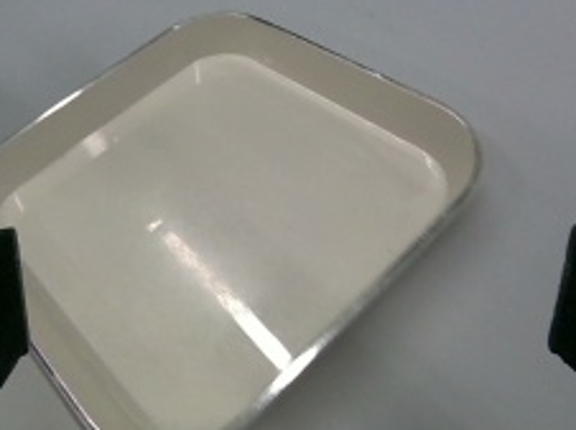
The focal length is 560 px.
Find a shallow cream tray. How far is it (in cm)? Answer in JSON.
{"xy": [233, 235], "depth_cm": 19.1}
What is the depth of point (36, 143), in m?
0.227
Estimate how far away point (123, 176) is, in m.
0.220
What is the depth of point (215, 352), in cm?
16.6
